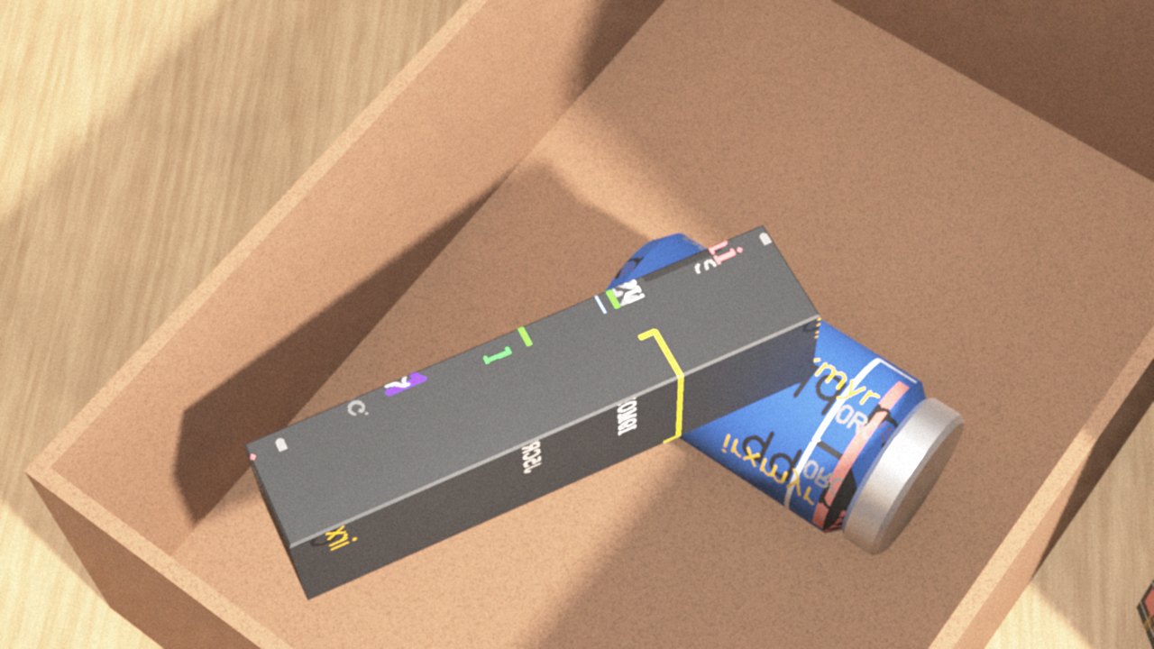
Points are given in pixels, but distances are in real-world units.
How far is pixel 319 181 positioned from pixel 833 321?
215mm

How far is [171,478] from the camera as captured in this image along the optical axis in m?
0.716

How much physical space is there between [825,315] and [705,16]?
147 millimetres

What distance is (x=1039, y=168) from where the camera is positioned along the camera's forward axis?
32.31 inches

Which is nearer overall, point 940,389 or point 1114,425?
point 1114,425

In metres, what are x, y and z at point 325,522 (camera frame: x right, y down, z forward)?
(-0.078, 0.061, 0.638)

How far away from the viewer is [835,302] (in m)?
0.794

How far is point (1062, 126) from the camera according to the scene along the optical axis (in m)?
0.826

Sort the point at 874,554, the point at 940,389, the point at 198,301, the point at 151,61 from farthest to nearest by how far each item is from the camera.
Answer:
the point at 151,61 > the point at 940,389 > the point at 874,554 > the point at 198,301

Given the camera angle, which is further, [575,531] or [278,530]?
[575,531]

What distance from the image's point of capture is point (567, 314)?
2.211 ft

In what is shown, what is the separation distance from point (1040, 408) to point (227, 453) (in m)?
0.299

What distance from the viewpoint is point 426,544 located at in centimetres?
67.7

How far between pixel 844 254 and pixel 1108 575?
0.518 ft

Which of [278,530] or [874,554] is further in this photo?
[874,554]

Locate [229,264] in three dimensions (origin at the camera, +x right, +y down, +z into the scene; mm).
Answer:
(-113, -19, 673)

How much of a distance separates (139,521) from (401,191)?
0.488 feet

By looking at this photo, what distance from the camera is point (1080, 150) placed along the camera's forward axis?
82.4 centimetres

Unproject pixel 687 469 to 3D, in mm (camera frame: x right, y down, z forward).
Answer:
(41, 53, 763)

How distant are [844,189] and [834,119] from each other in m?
0.033

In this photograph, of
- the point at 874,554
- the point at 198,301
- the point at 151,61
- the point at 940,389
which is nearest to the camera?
the point at 198,301

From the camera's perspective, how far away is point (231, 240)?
0.817m

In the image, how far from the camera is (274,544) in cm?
75.2
